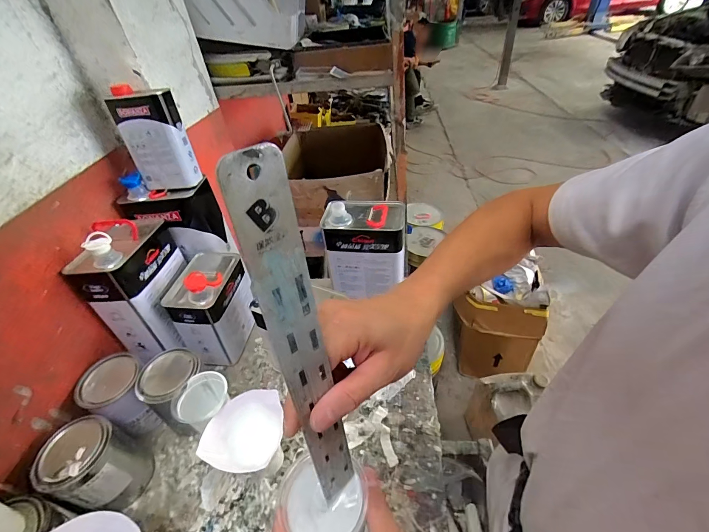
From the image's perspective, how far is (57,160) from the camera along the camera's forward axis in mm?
575

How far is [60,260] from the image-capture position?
57.1cm

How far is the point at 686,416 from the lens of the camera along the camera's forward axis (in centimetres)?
20.9

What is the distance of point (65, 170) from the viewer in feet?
1.93

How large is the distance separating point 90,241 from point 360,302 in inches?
21.86

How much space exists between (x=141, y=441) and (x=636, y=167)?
32.53 inches

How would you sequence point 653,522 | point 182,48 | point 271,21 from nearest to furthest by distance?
point 653,522
point 182,48
point 271,21

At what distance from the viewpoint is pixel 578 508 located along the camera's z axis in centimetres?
28.8

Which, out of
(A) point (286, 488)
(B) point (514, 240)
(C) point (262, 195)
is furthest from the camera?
(B) point (514, 240)

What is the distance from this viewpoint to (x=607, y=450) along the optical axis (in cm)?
26.2

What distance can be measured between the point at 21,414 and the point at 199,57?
80.2 cm

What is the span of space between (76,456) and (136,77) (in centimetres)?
64.7

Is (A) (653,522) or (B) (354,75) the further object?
(B) (354,75)

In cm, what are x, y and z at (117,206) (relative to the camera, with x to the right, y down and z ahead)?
(-49.2, -12.3, 69.3)

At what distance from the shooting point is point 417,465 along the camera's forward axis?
1.832 feet

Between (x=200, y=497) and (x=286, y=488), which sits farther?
(x=200, y=497)

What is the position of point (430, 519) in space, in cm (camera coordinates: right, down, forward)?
(11.5, 38.0, 49.9)

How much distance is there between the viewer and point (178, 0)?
0.73 m

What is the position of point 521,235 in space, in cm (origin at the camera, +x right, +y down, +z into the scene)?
(17.7, -3.2, 35.3)

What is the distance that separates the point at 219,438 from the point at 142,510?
19.1 cm

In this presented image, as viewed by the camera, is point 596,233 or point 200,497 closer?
point 596,233

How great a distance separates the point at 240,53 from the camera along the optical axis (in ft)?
2.87

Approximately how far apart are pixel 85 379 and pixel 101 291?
0.15 meters
